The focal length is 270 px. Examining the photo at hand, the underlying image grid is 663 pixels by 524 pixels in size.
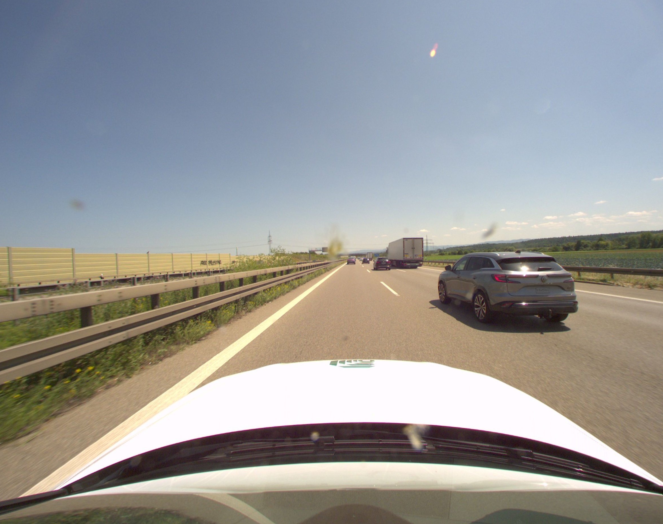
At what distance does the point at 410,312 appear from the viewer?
7.58 m

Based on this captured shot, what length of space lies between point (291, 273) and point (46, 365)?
43.2 ft

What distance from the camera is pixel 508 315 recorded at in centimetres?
510

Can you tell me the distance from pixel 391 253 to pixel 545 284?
137 ft

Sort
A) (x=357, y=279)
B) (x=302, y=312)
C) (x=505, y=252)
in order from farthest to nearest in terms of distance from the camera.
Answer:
(x=357, y=279), (x=302, y=312), (x=505, y=252)

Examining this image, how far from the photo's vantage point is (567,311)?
409 cm

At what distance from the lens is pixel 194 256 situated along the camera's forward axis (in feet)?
166

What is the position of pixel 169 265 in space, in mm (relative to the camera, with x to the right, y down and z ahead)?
(-24632, 446, 43773)

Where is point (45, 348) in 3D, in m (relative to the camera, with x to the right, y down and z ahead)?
(-2.97, 0.89, 3.10)

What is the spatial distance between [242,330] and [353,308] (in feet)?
11.5

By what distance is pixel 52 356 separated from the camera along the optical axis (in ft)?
10.3

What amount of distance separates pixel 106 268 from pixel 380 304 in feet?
120

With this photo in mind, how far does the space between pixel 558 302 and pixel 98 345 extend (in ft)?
21.4

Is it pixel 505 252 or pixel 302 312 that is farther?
pixel 302 312

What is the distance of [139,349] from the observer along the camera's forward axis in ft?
13.3

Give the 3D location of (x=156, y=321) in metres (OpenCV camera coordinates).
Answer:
(-2.90, 0.98, 4.82)

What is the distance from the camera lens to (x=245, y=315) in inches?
306

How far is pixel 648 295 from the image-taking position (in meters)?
9.19

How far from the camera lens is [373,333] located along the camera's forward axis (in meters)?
5.55

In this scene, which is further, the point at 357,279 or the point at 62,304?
the point at 357,279

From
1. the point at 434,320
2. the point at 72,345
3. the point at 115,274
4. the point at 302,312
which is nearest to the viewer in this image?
the point at 72,345

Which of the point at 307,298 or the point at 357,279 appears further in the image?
the point at 357,279

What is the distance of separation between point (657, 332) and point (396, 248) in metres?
36.2
